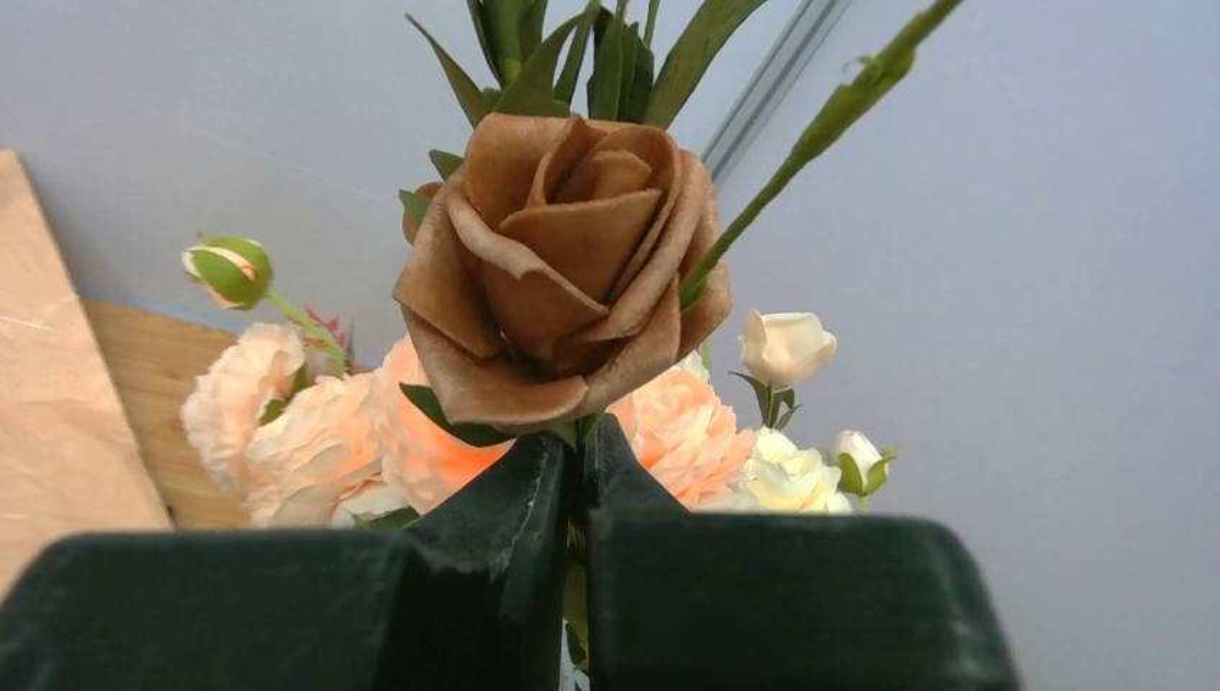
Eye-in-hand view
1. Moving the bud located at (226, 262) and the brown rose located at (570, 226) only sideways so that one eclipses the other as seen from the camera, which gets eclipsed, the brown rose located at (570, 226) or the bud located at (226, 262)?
the bud
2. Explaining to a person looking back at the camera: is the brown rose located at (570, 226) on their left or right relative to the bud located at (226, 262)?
left
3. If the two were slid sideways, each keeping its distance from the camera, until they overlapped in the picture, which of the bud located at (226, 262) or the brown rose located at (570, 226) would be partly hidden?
the bud
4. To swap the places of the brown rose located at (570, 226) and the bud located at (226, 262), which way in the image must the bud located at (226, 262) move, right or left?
right
